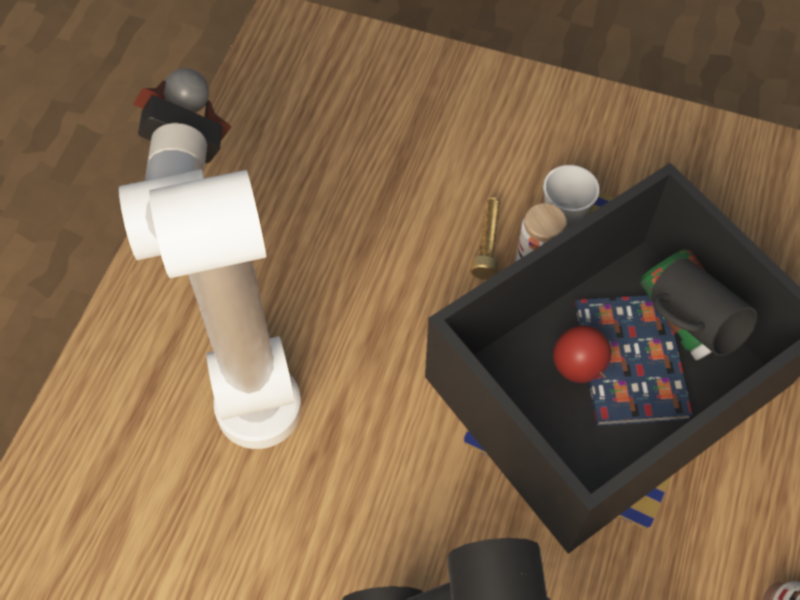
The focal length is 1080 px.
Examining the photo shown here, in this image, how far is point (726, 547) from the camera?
4.448 feet

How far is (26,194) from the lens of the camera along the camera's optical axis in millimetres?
2646

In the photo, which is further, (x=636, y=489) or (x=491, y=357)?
(x=491, y=357)

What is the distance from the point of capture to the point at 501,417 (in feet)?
4.216

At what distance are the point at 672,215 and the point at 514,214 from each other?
0.239 m

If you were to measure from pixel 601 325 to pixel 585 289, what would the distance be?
68 millimetres

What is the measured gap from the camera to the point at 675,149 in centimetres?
165.9

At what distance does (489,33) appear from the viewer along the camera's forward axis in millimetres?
2908

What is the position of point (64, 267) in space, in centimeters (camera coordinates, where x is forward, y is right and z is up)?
(254.5, -78.9, 7.6)

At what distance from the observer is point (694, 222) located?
4.710 ft

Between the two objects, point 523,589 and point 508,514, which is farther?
point 508,514

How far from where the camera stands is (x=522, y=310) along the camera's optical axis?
1.467 meters

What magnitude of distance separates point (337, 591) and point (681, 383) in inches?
20.81

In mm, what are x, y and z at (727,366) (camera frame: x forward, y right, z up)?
(1473, 446, -91)

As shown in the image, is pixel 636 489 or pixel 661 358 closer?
pixel 636 489

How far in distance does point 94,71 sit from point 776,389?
205.8 cm

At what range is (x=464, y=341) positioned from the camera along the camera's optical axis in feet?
4.649
